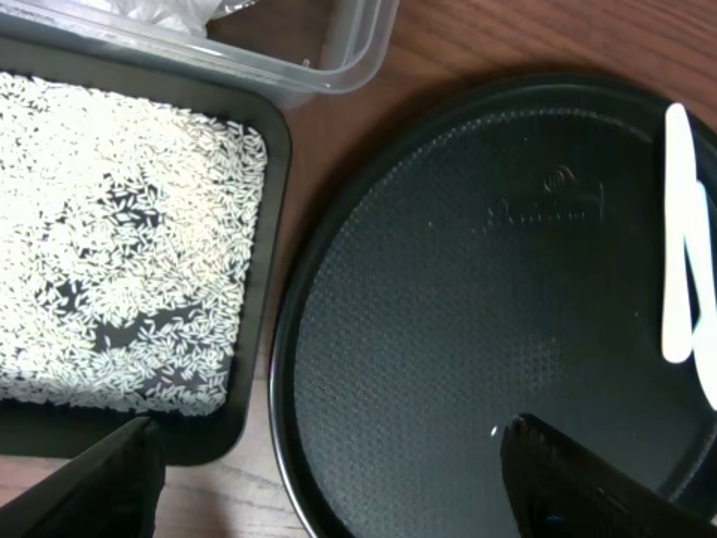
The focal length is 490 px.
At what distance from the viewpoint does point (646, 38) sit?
317mm

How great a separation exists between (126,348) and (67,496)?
215mm

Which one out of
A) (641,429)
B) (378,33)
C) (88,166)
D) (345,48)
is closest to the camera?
(378,33)

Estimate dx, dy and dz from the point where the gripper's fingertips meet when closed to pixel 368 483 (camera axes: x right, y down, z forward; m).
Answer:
(0.011, 0.101, 0.211)

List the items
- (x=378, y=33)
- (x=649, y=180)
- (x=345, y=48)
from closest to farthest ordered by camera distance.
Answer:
(x=378, y=33), (x=345, y=48), (x=649, y=180)

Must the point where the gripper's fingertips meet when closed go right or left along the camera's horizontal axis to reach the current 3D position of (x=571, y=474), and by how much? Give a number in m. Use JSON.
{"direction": "right", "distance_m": 0.037}

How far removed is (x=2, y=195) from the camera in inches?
9.19

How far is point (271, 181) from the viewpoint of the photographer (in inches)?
10.41

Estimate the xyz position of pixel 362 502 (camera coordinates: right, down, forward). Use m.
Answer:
(0.002, 0.148, 0.307)

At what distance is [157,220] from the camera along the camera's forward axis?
25.4cm

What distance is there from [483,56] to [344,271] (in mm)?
153

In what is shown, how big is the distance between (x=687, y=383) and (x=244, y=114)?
14.01 inches

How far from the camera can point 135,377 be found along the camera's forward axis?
0.26 metres

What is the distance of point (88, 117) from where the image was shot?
238mm

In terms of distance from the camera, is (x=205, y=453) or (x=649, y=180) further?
(x=649, y=180)

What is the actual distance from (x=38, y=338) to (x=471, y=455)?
0.880 feet

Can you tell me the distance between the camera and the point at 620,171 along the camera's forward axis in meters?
0.32

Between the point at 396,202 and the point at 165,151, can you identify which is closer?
the point at 165,151

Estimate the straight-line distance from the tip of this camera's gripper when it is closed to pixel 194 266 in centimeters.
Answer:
19.0

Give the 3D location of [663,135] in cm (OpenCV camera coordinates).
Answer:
(19.6, -8.6, 31.8)

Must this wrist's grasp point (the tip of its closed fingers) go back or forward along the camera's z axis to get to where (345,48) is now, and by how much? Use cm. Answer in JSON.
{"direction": "forward", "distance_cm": 12.4}

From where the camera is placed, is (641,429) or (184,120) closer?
(184,120)

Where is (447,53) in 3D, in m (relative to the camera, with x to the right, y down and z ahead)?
(0.052, -0.126, 0.286)

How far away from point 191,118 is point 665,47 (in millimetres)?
302

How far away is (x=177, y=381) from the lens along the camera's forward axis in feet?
0.88

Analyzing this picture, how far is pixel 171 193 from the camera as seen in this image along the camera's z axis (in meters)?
0.25

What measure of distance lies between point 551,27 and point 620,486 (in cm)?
30.4
